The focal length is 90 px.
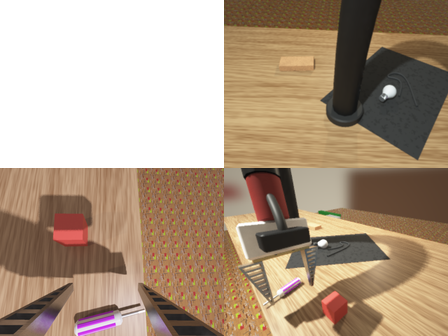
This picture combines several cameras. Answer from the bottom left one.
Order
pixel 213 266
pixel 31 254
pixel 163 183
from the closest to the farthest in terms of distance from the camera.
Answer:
pixel 31 254 → pixel 213 266 → pixel 163 183

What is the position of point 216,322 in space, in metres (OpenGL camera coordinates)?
(1.165, -0.789, -1.026)

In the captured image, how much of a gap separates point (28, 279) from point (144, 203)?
1380 millimetres

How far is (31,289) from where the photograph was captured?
135mm

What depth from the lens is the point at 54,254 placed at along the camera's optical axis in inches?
5.73

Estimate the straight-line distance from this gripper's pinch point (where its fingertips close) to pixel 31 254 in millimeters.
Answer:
127

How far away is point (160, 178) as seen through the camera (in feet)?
4.241

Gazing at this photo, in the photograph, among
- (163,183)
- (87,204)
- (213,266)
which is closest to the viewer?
(87,204)

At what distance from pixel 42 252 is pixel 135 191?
195 millimetres

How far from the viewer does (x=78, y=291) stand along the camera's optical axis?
0.140 m

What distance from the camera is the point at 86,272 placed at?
145 mm

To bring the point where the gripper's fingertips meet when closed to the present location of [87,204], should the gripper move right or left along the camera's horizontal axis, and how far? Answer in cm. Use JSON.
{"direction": "left", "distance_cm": 3.5}

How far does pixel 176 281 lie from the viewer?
106.7 cm

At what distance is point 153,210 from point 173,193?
419 millimetres

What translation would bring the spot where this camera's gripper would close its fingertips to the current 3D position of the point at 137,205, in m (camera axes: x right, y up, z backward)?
(0.056, 0.130, -0.058)

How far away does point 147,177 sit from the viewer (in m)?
1.278

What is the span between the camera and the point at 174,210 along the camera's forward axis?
1.225 meters

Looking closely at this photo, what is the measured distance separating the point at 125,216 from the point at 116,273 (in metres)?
0.101

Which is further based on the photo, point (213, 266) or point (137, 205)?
point (213, 266)

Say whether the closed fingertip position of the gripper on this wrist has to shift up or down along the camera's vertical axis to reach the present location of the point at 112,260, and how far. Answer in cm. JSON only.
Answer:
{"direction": "up", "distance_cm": 2.9}

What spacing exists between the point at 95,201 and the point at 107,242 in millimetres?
80

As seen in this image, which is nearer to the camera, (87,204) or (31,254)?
(31,254)

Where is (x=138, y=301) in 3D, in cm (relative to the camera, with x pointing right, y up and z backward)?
(4.2, -7.7, -14.4)

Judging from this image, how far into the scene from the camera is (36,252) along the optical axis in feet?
0.472

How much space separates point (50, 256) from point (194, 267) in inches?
58.04

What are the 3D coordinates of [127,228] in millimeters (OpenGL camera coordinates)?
(28, 42, -163)
